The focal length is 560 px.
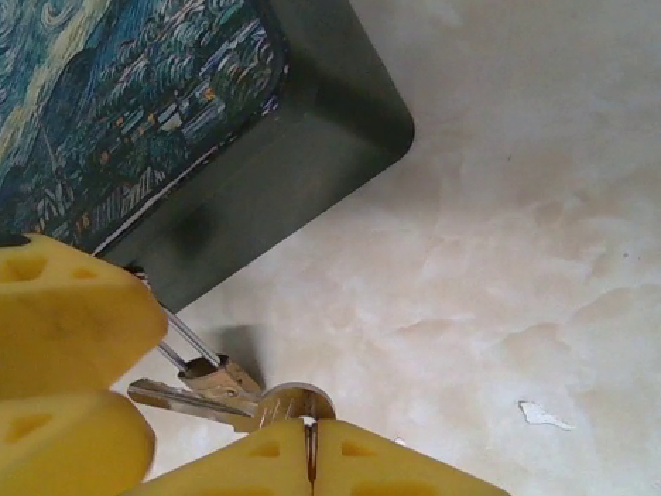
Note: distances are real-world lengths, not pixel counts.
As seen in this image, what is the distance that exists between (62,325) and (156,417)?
19.5cm

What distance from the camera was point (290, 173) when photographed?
0.184 meters

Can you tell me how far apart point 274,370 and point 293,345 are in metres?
0.016

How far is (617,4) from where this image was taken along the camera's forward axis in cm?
18.0

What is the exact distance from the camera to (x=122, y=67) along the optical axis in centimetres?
17.8

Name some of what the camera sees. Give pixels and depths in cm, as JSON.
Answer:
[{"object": "key", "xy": [293, 402], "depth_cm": 9.0}, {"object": "tiny brass padlock", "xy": [222, 380], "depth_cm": 23.5}]

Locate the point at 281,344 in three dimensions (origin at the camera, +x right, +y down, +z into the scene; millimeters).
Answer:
(-22, 43, 247)

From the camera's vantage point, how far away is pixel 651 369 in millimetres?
171

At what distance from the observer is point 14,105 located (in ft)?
0.710

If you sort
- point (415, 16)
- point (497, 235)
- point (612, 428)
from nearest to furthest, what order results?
point (612, 428)
point (497, 235)
point (415, 16)

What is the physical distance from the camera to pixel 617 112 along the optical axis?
0.179 meters

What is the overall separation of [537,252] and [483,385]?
5.0 centimetres

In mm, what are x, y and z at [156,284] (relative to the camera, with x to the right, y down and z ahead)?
(-74, 15, 231)

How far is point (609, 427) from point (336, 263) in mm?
113

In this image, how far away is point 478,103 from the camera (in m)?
0.203

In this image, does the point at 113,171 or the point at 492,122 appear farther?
the point at 492,122

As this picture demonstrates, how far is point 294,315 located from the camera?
9.58 inches

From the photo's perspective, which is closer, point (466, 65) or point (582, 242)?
point (582, 242)
